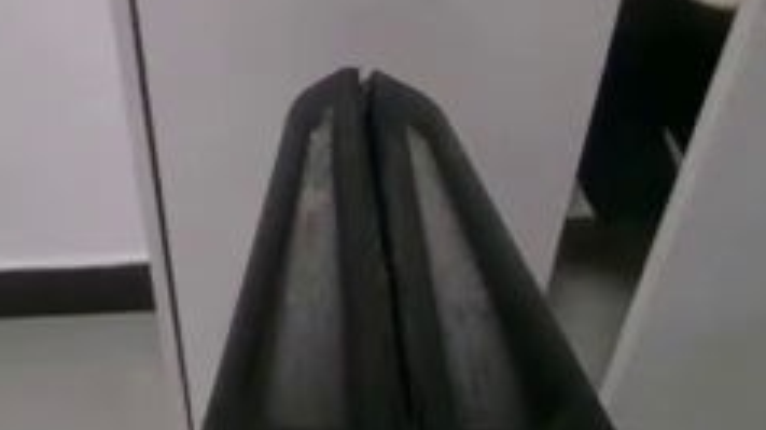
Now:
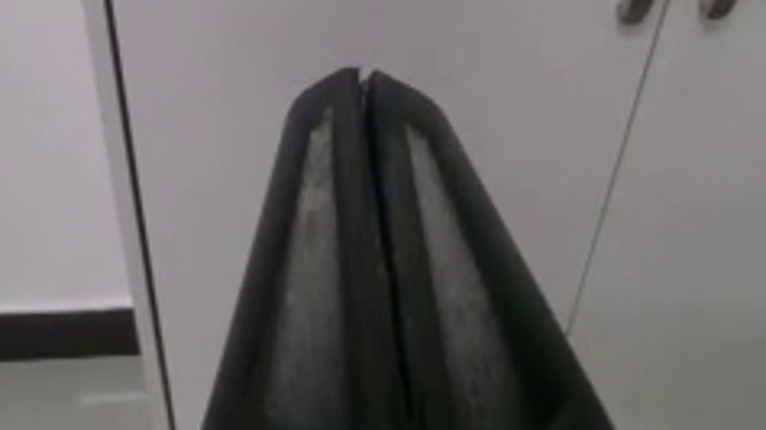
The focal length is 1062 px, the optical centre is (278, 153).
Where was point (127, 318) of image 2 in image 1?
[144, 274]
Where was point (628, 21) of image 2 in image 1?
out of view
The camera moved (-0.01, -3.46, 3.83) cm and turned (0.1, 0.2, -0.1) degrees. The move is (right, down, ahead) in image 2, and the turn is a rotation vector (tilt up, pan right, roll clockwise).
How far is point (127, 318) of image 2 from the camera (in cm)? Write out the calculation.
Match in image 1: (144, 274)
Lens distortion: small
Corrected for the turn = (144, 274) rotated by (-0.1, -0.2, 0.1) degrees = (140, 276)
Disparity in y = 276 - 318 = -42 px
Pixels from centre = 276 - 153 = 123 px
Depth = (focal length * move down - pixels from centre * move ahead) / disparity = (1062 * (-3.46) - 123 * 3.83) / (-42) = (-3674.52 - 471.09) / (-42) = -4145.61 / (-42) = 98.7 cm
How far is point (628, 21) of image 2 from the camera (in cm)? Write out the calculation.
Match in image 1: out of view, so can't triangulate
Depth by eye: about 44.4 cm
